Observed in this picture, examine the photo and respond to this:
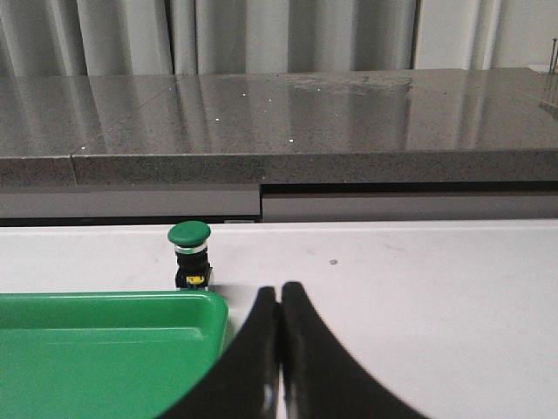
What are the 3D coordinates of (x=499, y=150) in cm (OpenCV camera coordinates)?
(26.1, -5.7, 50.6)

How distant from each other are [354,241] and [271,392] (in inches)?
18.13

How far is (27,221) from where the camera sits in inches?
22.51

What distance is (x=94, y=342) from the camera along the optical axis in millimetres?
374

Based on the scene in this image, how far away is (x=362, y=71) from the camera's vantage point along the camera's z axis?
113.8 cm

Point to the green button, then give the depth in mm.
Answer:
(190,253), 384 mm

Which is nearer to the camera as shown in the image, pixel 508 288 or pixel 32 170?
pixel 508 288

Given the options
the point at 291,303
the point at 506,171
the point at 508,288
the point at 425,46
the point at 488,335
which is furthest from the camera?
the point at 425,46

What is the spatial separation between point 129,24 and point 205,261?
0.899m

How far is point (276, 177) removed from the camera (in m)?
0.526

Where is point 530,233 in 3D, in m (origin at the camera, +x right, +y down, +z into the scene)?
(0.310, 0.042, 0.528)

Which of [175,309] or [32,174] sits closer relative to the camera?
[175,309]

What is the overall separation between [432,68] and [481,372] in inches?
36.01

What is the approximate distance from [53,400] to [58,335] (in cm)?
7.4

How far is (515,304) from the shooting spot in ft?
1.342

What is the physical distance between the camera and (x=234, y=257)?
1.615 ft

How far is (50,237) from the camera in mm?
545

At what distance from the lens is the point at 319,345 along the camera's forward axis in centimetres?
8.2
